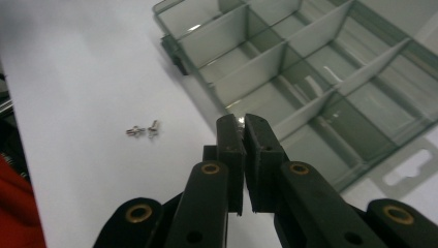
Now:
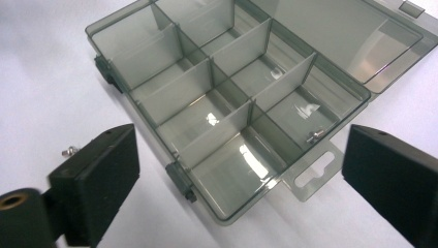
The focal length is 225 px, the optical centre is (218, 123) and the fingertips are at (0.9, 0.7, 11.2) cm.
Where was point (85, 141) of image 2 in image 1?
[147, 122]
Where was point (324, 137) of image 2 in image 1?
[421, 133]
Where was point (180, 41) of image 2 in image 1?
[247, 23]
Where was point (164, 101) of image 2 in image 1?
[232, 85]
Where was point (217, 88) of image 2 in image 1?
[283, 74]
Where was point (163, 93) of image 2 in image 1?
[235, 76]
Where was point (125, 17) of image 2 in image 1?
out of view
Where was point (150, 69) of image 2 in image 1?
[212, 52]
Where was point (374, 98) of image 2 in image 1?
out of view
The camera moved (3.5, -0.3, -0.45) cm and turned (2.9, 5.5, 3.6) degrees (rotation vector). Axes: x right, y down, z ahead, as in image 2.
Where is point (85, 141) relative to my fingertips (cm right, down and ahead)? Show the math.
Match in image 1: (147, 122)
Lens distortion: small
Without the rotation = (147, 122) rotated by (-2.9, -5.5, -3.6) degrees = (123, 139)
Disparity in x = 123 - 85 = 38 px
Pixels from centre = 123 - 218 = -95 px
Depth = (focal length · move right - pixels from centre · move ahead) / disparity = (225 · 3.5 - (-95) · (-0.45)) / 38 = (787.5 - 42.75) / 38 = 744.75 / 38 = 19.6 cm
Right of the camera = (x - centre x) · depth / focal length = (85 - 218) · 19.6 / 225 = -11.6 cm
Down from the camera = (y - centre y) · depth / focal length = (141 - 123) · 19.6 / 225 = 1.6 cm
From the fingertips = (right, down, depth) - fingertips = (-11.6, 1.6, 19.6) - (0.9, 0.7, 11.2) = (-12.5, 0.9, 8.4) cm
If I closed now, would that point be between the fingertips? no
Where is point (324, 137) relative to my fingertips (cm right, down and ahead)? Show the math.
Match in image 1: (421, 133)
Lens distortion: small
Without the rotation = (421, 133) rotated by (-2.9, -5.5, -3.6) degrees = (386, 132)
Disparity in x = 386 - 324 = 62 px
Pixels from centre = 386 - 218 = 168 px
Depth = (focal length · move right - pixels from centre · move ahead) / disparity = (225 · 3.5 - 168 · (-0.45)) / 62 = (787.5 - (-75.6)) / 62 = 863.1 / 62 = 13.9 cm
Right of the camera = (x - centre x) · depth / focal length = (324 - 218) · 13.9 / 225 = 6.5 cm
Down from the camera = (y - centre y) · depth / focal length = (137 - 123) · 13.9 / 225 = 0.9 cm
From the fingertips = (right, down, depth) - fingertips = (6.5, 0.9, 13.9) - (0.9, 0.7, 11.2) = (5.6, 0.2, 2.7) cm
If I closed now, would that point be between the fingertips? no
